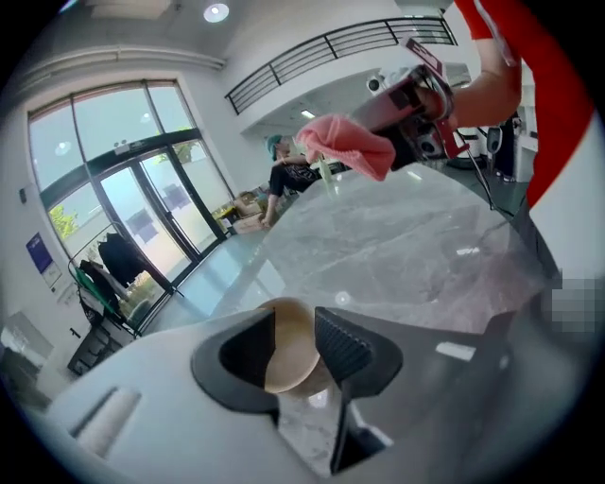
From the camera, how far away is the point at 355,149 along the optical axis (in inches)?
4.90

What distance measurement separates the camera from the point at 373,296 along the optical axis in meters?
0.194

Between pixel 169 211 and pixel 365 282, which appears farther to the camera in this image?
pixel 169 211

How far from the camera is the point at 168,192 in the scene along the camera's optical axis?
2.045 metres

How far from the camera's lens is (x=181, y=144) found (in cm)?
217.8

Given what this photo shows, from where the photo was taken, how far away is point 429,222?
249 millimetres

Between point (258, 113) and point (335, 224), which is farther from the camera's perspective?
point (258, 113)

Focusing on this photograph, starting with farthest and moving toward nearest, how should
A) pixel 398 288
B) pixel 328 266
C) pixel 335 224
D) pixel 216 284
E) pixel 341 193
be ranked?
1. pixel 216 284
2. pixel 341 193
3. pixel 335 224
4. pixel 328 266
5. pixel 398 288

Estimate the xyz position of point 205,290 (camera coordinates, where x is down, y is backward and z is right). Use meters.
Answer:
(0.716, -1.698, -1.263)

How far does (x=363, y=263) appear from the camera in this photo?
254 millimetres

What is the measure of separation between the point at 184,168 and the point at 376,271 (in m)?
3.582

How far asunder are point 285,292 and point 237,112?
4.877m

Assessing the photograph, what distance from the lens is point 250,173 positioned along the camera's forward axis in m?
3.621

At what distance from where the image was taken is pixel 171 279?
6.546 ft

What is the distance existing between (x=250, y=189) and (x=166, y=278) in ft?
9.253

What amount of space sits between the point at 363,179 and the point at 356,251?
52.8 centimetres

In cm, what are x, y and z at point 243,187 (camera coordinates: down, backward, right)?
(-130.0, -339.9, -138.5)
